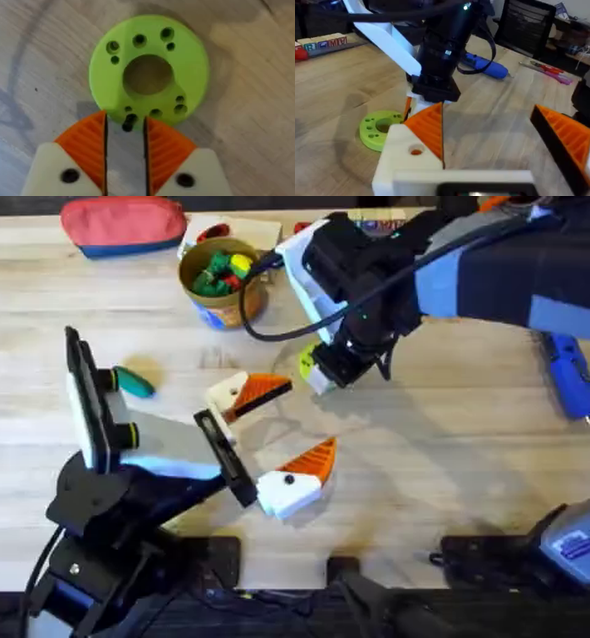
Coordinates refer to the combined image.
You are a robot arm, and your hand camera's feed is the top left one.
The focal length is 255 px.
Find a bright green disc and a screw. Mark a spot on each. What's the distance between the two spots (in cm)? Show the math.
Bright green disc: pixel (191, 68), depth ≈ 18.1 cm
Screw: pixel (129, 121), depth ≈ 20.3 cm
Difference in the image plane ≈ 5.9 cm
Depth difference = 20.3 - 18.1 = 2.2 cm
Distance = √(difference in the image plane² + depth difference²) = √(5.9² + 2.2²) = 6.3 cm
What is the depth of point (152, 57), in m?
0.197
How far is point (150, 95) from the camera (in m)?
0.202
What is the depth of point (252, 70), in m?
0.198
